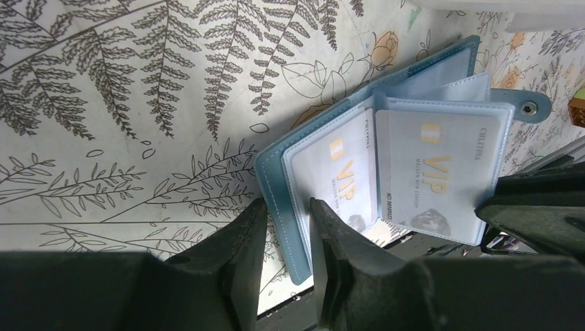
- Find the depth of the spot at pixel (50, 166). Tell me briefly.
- Somewhere near 95 mm.
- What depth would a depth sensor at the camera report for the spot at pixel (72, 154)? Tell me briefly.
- Depth: 97 mm.
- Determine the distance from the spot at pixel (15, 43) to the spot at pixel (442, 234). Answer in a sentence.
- I get 204 mm.
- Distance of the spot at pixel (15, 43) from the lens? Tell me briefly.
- About 79 mm from the camera.
